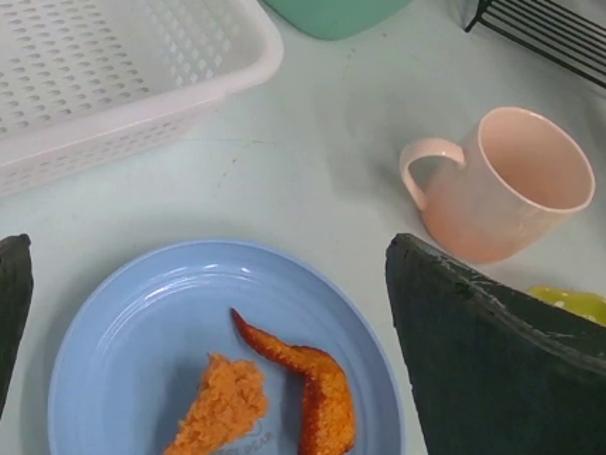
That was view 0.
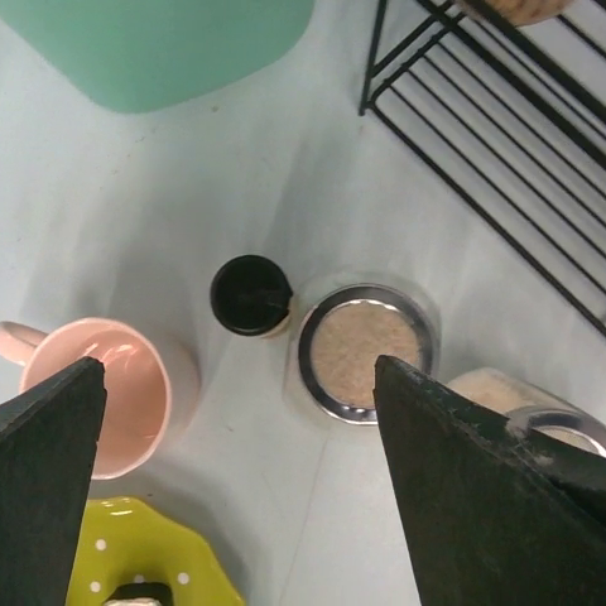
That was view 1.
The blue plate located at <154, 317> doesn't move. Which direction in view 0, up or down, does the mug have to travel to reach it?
down

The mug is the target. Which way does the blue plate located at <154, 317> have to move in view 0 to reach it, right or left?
right

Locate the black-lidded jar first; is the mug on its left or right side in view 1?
left

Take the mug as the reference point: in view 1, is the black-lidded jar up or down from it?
up

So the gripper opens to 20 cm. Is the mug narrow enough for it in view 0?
yes

